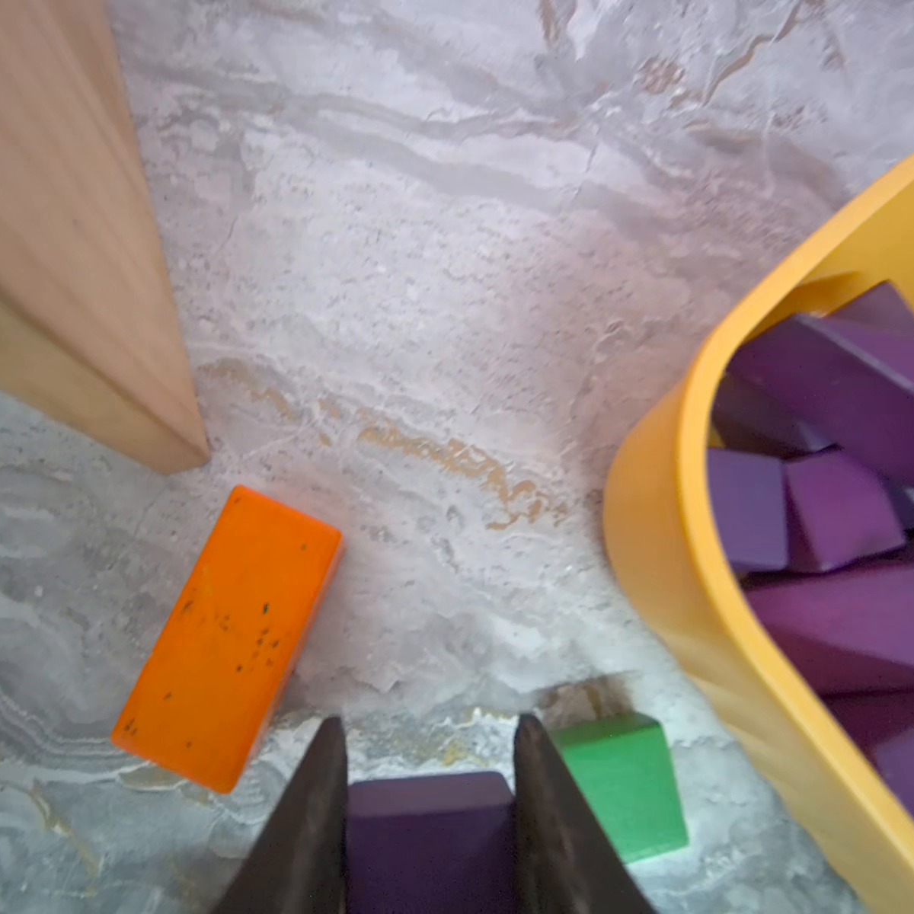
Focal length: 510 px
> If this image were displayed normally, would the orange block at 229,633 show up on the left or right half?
Left
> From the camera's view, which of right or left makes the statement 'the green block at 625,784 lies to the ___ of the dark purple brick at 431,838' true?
Right
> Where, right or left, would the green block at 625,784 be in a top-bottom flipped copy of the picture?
Right
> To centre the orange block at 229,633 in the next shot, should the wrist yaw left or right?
Left
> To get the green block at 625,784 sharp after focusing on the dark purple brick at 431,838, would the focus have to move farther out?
Yes
